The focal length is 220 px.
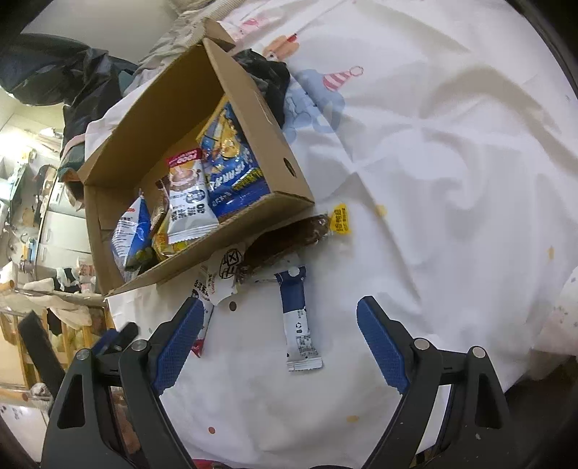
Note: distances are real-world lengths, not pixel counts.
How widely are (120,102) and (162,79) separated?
580 mm

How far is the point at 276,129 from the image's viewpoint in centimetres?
19.7

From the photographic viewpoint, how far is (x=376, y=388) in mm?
132

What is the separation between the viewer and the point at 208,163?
19.0cm

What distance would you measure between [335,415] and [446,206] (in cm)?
19.1

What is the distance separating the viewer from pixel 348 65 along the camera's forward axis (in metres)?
0.190

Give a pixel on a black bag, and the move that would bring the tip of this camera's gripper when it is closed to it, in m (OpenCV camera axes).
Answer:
(267, 79), offset (-0.016, -0.233, 0.093)

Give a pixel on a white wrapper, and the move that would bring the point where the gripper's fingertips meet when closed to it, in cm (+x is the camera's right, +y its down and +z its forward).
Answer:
(224, 274), offset (-5.4, -0.3, 7.8)

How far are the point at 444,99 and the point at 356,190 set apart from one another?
13.0 centimetres

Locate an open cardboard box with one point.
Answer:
(253,97)

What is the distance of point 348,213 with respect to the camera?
0.175 meters

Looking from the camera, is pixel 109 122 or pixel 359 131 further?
pixel 109 122

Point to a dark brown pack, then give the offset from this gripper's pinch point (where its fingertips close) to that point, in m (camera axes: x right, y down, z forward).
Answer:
[289, 238], offset (0.007, -0.037, 0.058)

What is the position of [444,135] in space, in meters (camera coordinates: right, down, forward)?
(0.139, -0.089, 0.135)

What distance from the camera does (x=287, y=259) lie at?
19.1cm

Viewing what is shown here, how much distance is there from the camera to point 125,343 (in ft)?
0.530

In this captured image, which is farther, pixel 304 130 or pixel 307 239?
pixel 304 130

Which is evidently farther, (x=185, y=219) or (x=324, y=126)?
(x=324, y=126)

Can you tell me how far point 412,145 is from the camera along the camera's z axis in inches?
5.99

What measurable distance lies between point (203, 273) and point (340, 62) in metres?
0.299

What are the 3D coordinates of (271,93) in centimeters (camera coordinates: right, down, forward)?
(-1.0, -16.8, 21.7)
